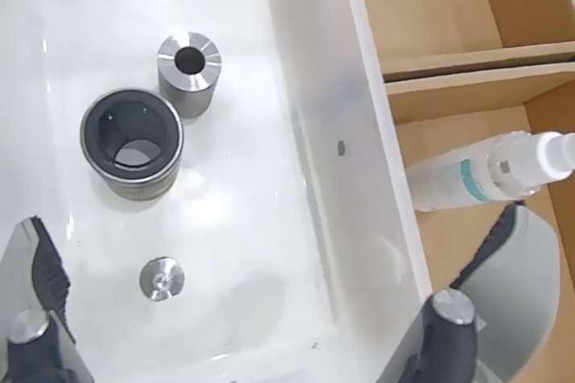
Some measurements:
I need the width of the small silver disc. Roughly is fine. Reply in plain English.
roughly 30 mm
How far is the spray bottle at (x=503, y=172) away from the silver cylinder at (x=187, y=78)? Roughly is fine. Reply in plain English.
~188 mm
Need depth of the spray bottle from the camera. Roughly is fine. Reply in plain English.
About 208 mm.
